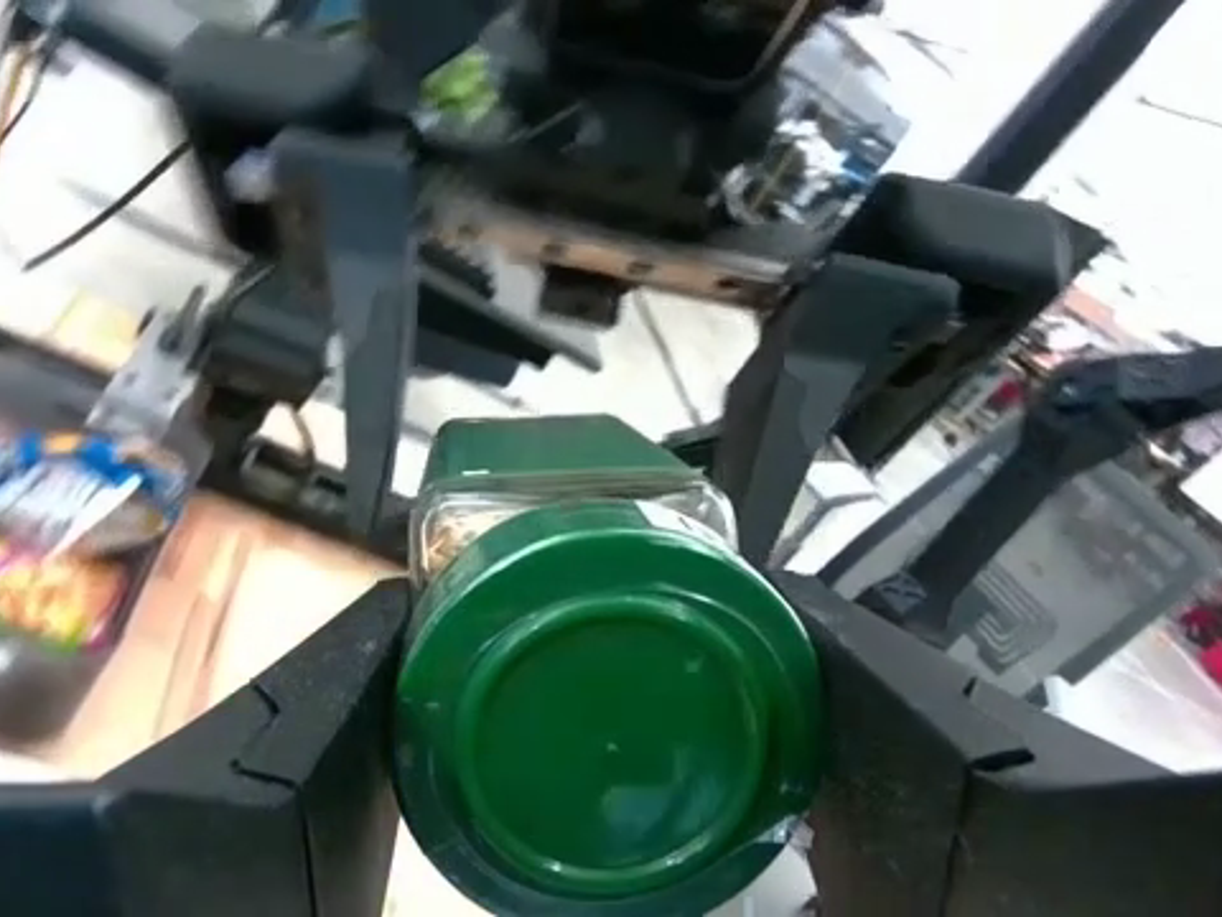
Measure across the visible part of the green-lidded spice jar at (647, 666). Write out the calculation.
Actual size ≈ 4.3 cm
Opposite edges: (400, 666), (818, 666)
Size in the image = 818 - 400 = 418 px
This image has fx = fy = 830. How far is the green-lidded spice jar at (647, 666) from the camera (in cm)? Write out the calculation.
Depth = focal length * actual size / size in the image = 830 * 4.3 / 418 = 8.5 cm
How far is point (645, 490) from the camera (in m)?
0.108
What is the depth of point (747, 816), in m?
0.086
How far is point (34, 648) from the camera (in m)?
0.369
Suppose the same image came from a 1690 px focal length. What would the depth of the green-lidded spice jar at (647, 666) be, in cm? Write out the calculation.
Depth = focal length * actual size / size in the image = 1690 * 4.3 / 418 = 17.4 cm
